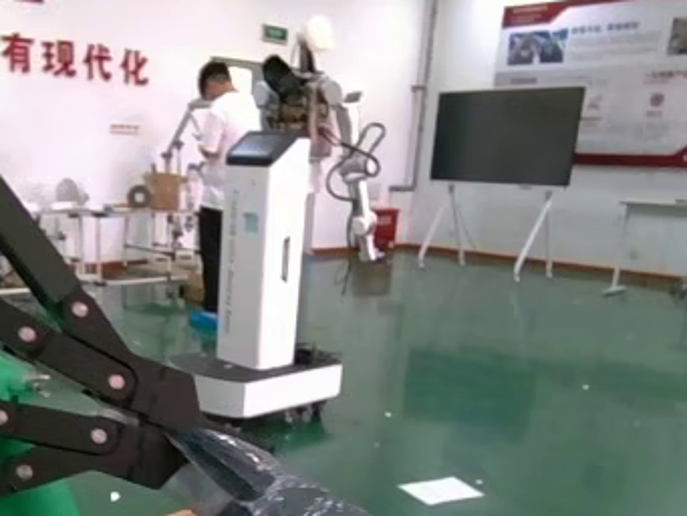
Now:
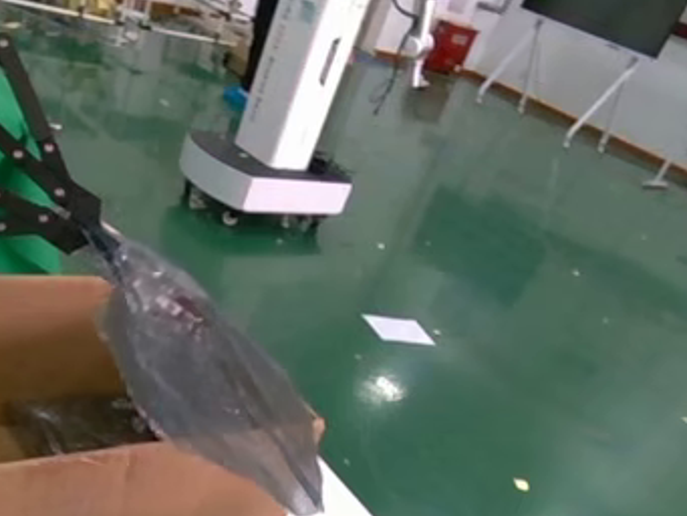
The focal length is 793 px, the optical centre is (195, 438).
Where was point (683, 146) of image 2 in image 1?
[624, 251]
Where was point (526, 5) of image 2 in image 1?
[434, 176]
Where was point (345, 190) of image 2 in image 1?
[337, 371]
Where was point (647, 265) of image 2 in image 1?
[646, 362]
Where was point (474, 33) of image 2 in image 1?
[395, 212]
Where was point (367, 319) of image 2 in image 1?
[405, 489]
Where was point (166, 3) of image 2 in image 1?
[114, 260]
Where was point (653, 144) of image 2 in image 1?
[595, 258]
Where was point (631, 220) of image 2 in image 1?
[609, 327]
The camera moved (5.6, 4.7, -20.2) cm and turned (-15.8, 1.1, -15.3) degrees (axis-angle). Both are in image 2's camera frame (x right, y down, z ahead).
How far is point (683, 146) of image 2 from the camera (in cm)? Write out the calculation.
Same point in image 1: (624, 251)
Lens distortion: too large to triangulate
Depth ≈ 595.4 cm
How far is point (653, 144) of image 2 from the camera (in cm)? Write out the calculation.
Same point in image 1: (595, 258)
Lens distortion: too large to triangulate
Depth ≈ 609.3 cm
